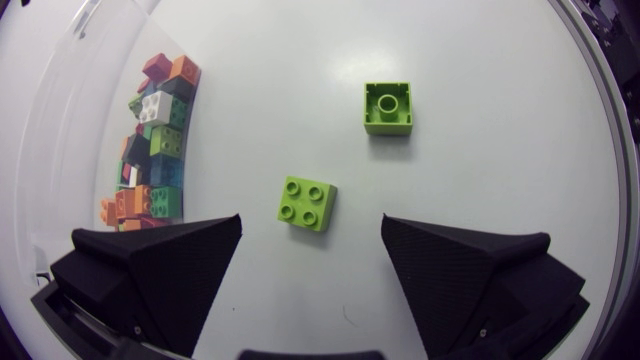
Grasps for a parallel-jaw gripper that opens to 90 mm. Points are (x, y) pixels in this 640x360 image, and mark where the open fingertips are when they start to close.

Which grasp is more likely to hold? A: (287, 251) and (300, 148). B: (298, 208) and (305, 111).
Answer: A

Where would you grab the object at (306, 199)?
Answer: [[277, 195], [347, 212]]

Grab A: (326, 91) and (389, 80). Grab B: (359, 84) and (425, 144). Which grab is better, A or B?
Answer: B

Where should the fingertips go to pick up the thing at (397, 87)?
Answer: [[351, 114], [425, 114]]

